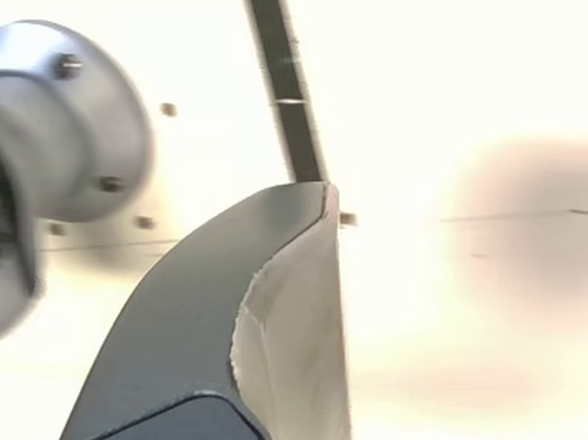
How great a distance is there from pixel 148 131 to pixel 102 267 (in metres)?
0.099

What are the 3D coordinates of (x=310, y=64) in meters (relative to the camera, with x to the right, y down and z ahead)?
(0.008, -0.071, 0.295)

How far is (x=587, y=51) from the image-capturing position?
0.260 metres

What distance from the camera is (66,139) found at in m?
0.309

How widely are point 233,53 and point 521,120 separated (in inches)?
5.31

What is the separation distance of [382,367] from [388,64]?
0.573 feet

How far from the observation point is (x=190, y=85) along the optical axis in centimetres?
31.6

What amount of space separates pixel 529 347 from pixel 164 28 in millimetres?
246

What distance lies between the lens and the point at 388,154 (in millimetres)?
305

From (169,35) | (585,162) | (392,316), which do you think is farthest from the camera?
(392,316)

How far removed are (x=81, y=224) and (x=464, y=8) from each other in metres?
0.239

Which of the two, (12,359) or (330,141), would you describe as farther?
(12,359)

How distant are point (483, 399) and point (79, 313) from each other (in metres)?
0.254

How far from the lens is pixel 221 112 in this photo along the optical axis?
318 mm

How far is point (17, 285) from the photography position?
0.273m

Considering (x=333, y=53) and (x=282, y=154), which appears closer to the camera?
(x=333, y=53)

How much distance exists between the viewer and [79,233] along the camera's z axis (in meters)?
0.378

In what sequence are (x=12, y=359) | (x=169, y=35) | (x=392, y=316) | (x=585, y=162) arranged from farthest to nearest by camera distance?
(x=12, y=359), (x=392, y=316), (x=169, y=35), (x=585, y=162)

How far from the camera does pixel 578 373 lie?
1.094ft

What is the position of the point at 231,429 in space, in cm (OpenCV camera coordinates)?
(-0.7, 2.3, 6.9)

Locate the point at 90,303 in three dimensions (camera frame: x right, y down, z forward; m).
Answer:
(-0.126, 0.052, 0.402)

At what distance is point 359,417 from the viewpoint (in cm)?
38.9

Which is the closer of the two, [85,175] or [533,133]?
[533,133]
